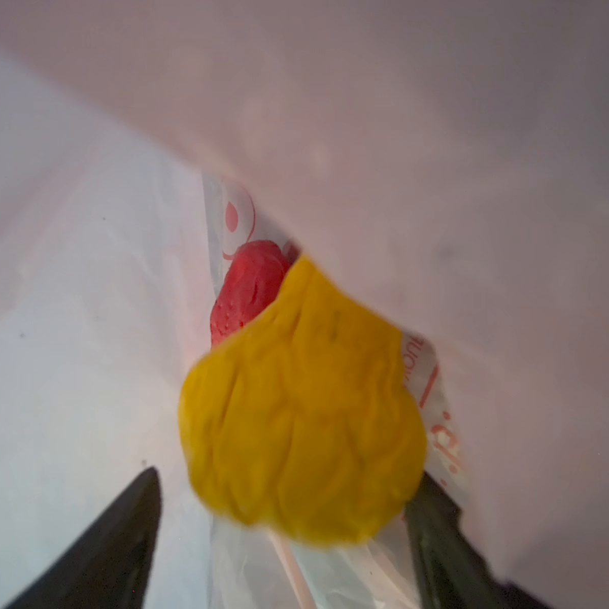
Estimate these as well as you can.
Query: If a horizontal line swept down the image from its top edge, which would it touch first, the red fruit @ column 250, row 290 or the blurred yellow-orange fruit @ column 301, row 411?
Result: the red fruit
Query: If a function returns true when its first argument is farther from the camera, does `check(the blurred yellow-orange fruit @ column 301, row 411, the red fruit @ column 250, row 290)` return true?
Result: no
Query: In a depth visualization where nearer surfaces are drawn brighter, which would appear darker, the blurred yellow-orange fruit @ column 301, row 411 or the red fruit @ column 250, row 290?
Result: the red fruit
